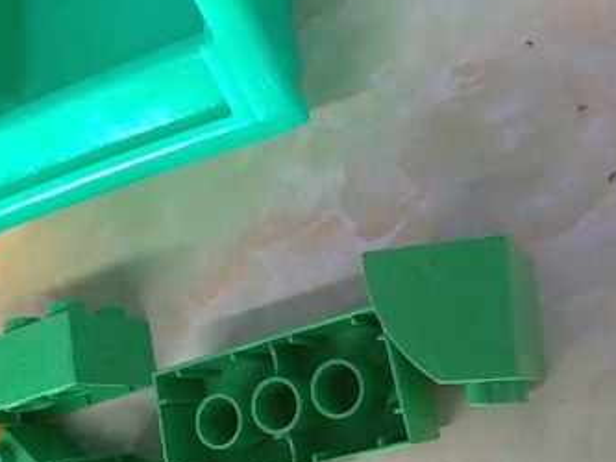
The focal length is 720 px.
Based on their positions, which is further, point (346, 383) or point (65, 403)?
point (65, 403)

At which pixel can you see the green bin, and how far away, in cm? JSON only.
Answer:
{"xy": [219, 34], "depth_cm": 16.2}

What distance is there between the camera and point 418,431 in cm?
15.4

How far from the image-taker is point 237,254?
8.13 inches

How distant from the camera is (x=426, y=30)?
19.3cm

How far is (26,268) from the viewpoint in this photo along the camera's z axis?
24.3 centimetres

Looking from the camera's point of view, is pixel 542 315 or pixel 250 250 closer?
pixel 542 315

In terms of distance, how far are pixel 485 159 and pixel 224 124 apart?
6.5cm

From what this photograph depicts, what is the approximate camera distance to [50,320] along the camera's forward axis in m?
0.191

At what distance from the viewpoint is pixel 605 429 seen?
153 mm

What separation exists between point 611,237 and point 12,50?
0.203 meters

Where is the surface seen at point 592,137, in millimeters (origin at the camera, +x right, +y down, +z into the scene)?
(68, -22, 167)

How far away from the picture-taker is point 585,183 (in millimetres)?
165

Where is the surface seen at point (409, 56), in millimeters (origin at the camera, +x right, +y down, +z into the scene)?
(28, -47, 194)

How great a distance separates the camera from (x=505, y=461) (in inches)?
6.36

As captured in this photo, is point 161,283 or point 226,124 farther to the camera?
point 161,283

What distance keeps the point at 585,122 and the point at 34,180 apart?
0.142 metres

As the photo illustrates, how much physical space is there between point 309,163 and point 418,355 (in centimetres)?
7.6
